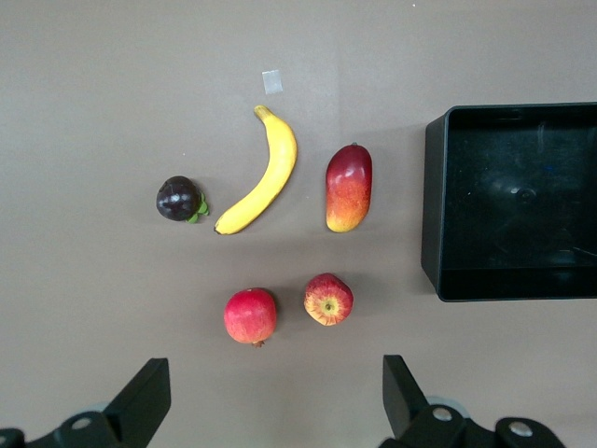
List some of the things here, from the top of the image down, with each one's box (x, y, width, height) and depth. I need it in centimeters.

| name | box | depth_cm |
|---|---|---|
| black plastic bin | [422, 103, 175, 198] | 52.7 |
| yellow banana | [215, 105, 83, 129] | 48.7 |
| red apple | [326, 143, 46, 89] | 47.1 |
| red apple | [304, 273, 50, 53] | 50.0 |

